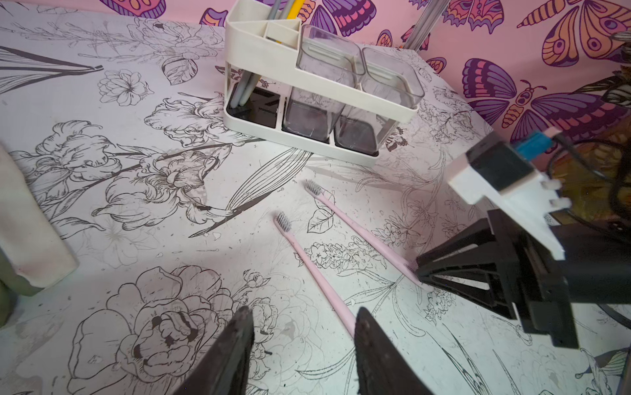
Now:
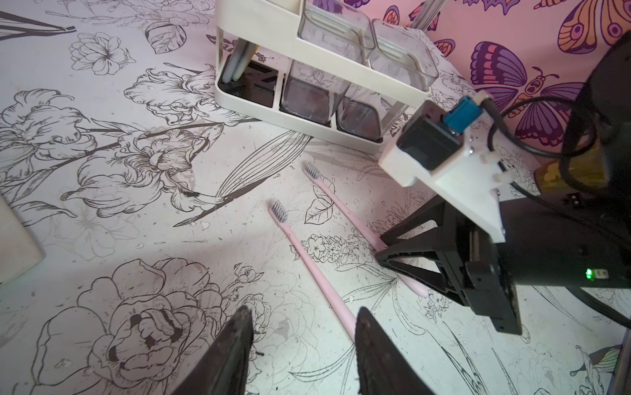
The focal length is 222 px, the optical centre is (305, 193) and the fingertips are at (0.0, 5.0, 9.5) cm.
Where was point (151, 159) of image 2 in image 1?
[168, 177]
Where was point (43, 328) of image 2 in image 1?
[78, 328]
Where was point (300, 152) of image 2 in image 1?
[301, 167]
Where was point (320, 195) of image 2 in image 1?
[321, 206]
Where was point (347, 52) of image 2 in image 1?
[341, 78]
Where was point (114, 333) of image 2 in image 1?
[138, 333]
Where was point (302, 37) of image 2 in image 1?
[300, 67]
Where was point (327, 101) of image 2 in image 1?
[325, 120]
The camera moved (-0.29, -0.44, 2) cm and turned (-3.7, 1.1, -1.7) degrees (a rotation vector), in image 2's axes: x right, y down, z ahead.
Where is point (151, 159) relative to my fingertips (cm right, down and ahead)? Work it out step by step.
Match in image 1: (168, 177)
Lens distortion: small
Corrected for the turn = (168, 177) rotated by (3.7, -1.1, 1.7) degrees = (162, 158)
Parallax in x = 162 - 151 = 11 px
Pixels from centre = 162 - 305 = -143 px
Depth = (focal length * move right - pixels from centre * move ahead) / parallax = (222 * (-0.29) - (-143) * 2) / 11 = (-64.38 - (-286)) / 11 = 221.62 / 11 = 20.1 cm
Right of the camera ≈ -13.9 cm
Down from the camera ≈ -2.9 cm
Offset = (right, down, depth) - fingertips = (-13.9, -2.9, 20.1) - (0.0, 5.0, 9.5) = (-13.9, -7.9, 10.6) cm
Between the fingers? no
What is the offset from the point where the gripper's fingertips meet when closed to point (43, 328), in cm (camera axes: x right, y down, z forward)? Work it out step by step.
Match in image 1: (78, 328)
Lens distortion: small
Corrected for the turn = (78, 328) rotated by (3.7, -1.1, 1.7) degrees = (74, 305)
Parallax in x = 74 - 43 = 31 px
Pixels from centre = 74 - 305 = -231 px
Depth = (focal length * move right - pixels from centre * move ahead) / parallax = (222 * (-0.29) - (-231) * 2) / 31 = (-64.38 - (-462)) / 31 = 397.62 / 31 = 12.8 cm
Right of the camera ≈ -15.2 cm
Down from the camera ≈ 7.3 cm
Offset = (right, down, depth) - fingertips = (-15.2, 7.3, 12.8) - (0.0, 5.0, 9.5) = (-15.2, 2.3, 3.3) cm
Between the fingers? no
